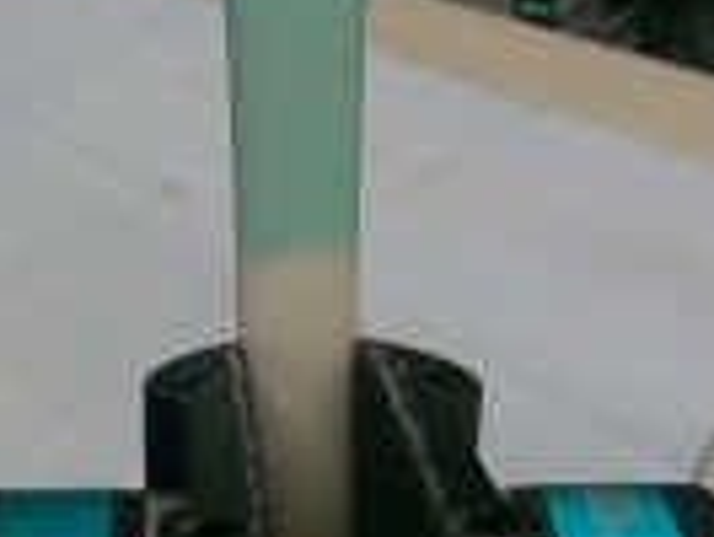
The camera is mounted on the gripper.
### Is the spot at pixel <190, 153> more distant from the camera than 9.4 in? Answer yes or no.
Yes.

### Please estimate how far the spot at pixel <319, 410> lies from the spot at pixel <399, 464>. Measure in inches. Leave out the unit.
0.8

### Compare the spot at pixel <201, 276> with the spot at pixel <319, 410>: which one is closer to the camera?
spot at pixel <319, 410>

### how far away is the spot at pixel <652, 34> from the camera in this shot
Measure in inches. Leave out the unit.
72.8

